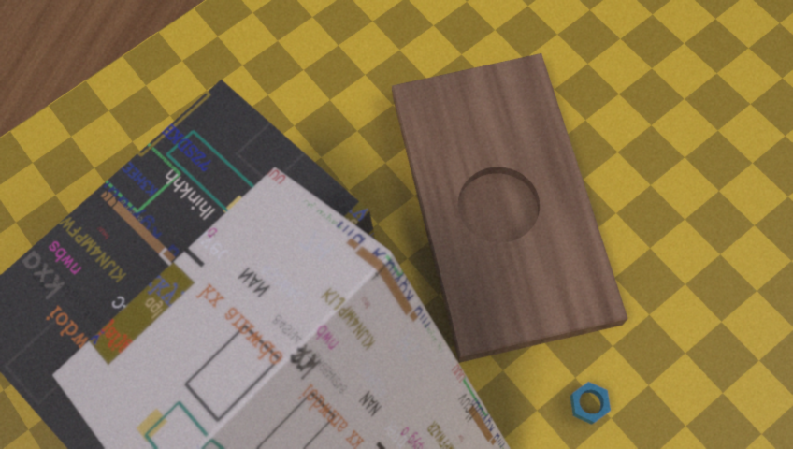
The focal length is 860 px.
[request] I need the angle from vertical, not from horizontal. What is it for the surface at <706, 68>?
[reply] 90 degrees
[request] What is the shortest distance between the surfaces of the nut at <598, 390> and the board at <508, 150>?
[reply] 1.4 cm
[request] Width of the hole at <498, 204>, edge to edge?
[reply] 2.4 cm
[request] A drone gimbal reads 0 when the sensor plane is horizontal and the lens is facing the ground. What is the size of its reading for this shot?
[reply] 20 degrees
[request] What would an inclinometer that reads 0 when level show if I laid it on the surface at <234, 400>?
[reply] 23 degrees
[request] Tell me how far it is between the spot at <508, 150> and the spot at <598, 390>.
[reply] 7.5 cm
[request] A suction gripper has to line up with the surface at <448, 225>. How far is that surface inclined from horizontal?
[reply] 0 degrees
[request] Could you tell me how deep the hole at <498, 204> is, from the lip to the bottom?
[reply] 0.5 cm
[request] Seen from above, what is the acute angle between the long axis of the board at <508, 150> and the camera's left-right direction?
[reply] 77 degrees
